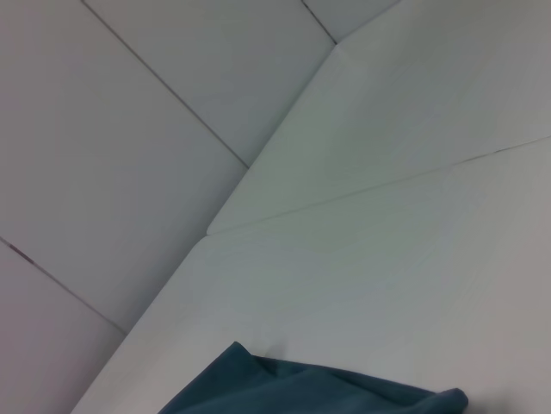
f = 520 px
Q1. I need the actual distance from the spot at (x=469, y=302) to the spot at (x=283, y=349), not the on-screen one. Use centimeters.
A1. 19.5

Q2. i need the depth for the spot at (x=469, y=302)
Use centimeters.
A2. 37.3

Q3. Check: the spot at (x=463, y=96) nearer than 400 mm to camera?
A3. No.

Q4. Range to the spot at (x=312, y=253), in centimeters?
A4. 59.8

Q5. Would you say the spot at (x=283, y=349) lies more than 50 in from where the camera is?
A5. No.

